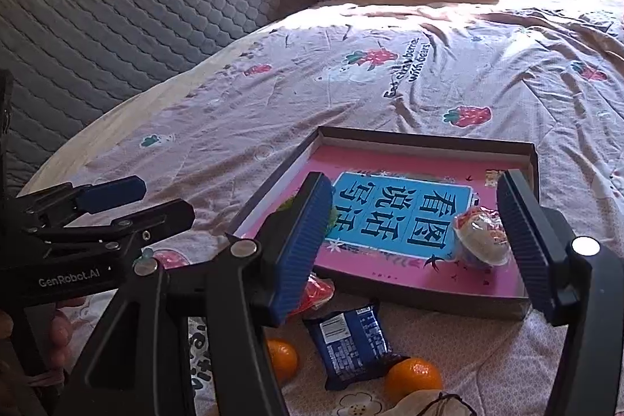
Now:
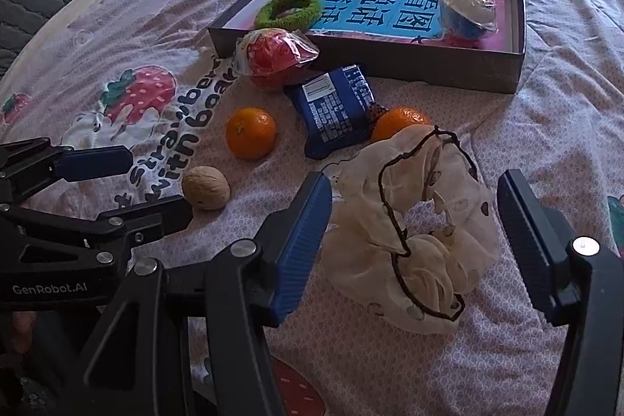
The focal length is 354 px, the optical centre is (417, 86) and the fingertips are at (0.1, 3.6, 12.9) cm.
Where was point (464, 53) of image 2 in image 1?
[474, 297]
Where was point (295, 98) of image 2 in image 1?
[313, 333]
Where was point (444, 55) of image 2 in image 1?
[455, 298]
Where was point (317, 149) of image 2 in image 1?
[336, 385]
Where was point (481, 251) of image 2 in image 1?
out of view
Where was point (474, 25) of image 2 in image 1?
[486, 263]
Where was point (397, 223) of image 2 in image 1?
out of view
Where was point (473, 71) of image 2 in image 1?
[482, 308]
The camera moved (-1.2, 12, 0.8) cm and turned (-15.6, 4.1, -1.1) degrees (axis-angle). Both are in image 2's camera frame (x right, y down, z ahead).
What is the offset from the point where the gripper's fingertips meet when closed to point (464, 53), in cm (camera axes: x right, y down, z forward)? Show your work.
In image 1: (474, 297)
Lens distortion: too large to triangulate
Estimated depth ~ 26.7 cm
Right of the camera = (x - centre x) * depth / focal length = (464 - 417) * 26.7 / 354 = 3.5 cm
Down from the camera = (y - centre y) * depth / focal length = (53 - 86) * 26.7 / 354 = -2.5 cm
Offset = (right, down, depth) - fingertips = (3.5, -2.5, 26.7) - (0.1, 3.6, 12.9) = (3.4, -6.1, 13.8) cm
Would closing now pinch that exact spot? no
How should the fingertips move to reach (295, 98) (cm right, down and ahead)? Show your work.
In image 1: (313, 333)
Lens distortion: too large to triangulate
Estimated depth ~ 24.9 cm
Right of the camera ~ -8.9 cm
Down from the camera ~ 0.9 cm
Offset = (right, down, depth) - fingertips = (-8.9, 0.9, 24.9) - (0.1, 3.6, 12.9) = (-9.0, -2.7, 12.0) cm
Would closing now pinch that exact spot? no
